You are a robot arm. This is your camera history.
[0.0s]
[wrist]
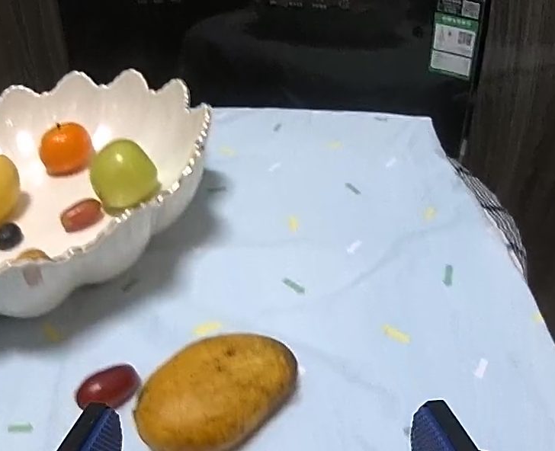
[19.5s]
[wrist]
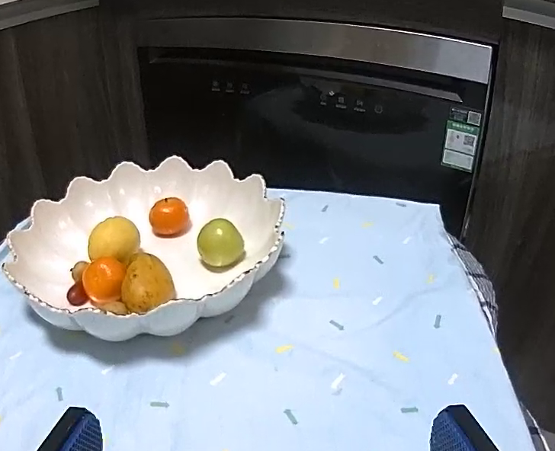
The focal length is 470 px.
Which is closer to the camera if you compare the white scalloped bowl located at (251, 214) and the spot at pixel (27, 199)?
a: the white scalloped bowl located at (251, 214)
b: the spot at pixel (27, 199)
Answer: a
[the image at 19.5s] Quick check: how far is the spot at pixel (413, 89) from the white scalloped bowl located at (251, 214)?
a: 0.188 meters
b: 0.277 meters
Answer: b
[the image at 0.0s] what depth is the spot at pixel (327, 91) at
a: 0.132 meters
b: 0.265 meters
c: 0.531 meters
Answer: c
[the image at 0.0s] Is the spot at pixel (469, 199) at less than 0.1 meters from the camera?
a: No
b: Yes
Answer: a
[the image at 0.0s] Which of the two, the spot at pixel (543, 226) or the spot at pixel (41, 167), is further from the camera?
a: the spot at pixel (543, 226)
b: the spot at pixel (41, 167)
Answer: a
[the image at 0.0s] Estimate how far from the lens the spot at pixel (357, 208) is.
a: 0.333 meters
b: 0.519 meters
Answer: a
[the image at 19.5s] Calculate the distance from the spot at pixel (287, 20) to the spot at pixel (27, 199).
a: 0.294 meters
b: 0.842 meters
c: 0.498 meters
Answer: c
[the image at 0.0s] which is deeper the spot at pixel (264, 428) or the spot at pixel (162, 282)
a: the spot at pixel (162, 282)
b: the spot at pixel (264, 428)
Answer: a
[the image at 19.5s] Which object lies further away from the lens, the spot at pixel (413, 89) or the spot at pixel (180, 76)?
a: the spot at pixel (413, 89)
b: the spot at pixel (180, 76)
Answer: b
